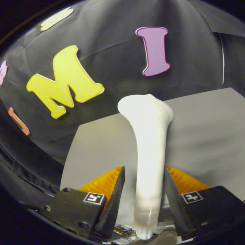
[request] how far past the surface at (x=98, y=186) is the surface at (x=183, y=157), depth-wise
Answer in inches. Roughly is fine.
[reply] 2 in
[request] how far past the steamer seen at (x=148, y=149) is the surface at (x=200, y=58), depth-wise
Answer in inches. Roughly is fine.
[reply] 8 in
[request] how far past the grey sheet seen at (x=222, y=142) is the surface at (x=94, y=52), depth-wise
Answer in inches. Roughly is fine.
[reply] 9 in
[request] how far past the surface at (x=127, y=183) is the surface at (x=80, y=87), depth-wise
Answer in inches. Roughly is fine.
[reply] 12 in
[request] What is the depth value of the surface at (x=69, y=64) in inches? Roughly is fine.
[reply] 14 in
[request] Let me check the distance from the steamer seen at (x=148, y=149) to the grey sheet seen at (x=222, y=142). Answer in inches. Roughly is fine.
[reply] 5 in
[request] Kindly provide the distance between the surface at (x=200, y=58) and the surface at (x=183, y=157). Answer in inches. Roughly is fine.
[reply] 22 in
